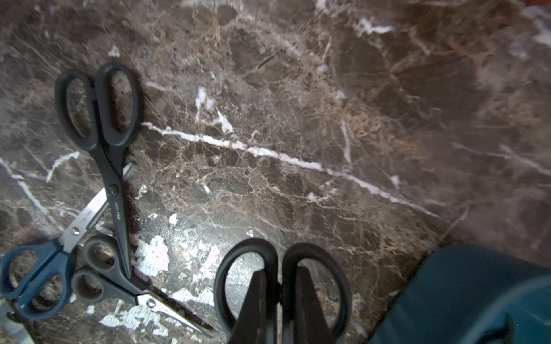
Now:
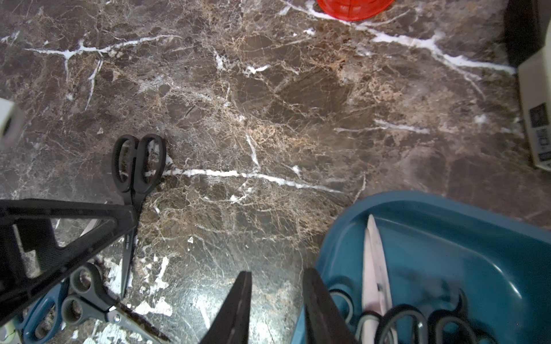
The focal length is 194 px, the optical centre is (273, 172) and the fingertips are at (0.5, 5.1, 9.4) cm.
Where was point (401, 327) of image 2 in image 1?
out of view
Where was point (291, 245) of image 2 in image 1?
[369, 260]
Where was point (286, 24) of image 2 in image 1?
out of view
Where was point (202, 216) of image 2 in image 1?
[267, 209]
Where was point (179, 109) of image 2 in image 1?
[249, 54]
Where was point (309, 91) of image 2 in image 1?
[436, 83]
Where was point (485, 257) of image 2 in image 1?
out of view
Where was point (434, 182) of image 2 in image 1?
[534, 227]
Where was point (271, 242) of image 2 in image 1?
[348, 254]
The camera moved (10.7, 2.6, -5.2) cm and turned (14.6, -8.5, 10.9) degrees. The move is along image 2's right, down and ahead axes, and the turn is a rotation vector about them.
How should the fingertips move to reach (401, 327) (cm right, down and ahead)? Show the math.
Same point in image 1: out of view, so can't triangulate
Estimated depth ~ 15.1 cm
Right of the camera ~ 10.1 cm
Down from the camera ~ 11.3 cm
From the fingertips = (right, down, depth) - fingertips = (10.1, 11.3, 15.1) - (0.5, 5.1, 9.4) = (9.6, 6.2, 5.7) cm
Would the fingertips close on that exact spot? no
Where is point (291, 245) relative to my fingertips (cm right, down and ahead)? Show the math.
Same point in image 1: (369, 260)
Lens distortion: small
Without the rotation = (369, 260) rotated by (-14.6, 8.5, -10.9) degrees = (454, 313)
Disparity in x = 454 - 291 = 163 px
Pixels from centre = 454 - 273 = 181 px
Depth = (focal length * move right - pixels from centre * move ahead) / disparity = (194 * 10.7 - 181 * (-5.2)) / 163 = (2075.8 - (-941.2)) / 163 = 3017 / 163 = 18.5 cm
Right of the camera ~ 1.7 cm
Down from the camera ~ 6.5 cm
From the fingertips = (right, down, depth) - fingertips = (1.7, 6.5, 18.5) - (0.5, 5.1, 9.4) = (1.2, 1.4, 9.1) cm
Would the fingertips close on that exact spot? no
